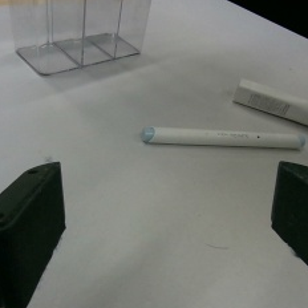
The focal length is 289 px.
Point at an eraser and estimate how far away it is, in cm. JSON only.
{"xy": [282, 102], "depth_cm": 28.0}
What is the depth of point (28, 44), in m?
0.260
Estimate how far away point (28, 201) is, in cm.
7.1
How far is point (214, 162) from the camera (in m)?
0.227
